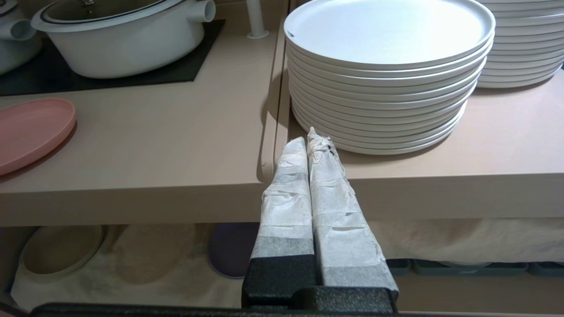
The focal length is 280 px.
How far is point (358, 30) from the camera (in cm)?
32.8
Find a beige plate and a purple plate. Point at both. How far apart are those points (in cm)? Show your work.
Beige plate: at (61, 248), depth ≈ 79.5 cm
Purple plate: at (231, 246), depth ≈ 73.1 cm
Offset in the image plane ≈ 49.7 cm
Depth offset = 79.5 - 73.1 = 6.4 cm
Distance = √(offset in the image plane² + depth offset²) = √(49.7² + 6.4²) = 50.1 cm
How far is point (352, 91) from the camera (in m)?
0.286
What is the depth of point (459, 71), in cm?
27.7
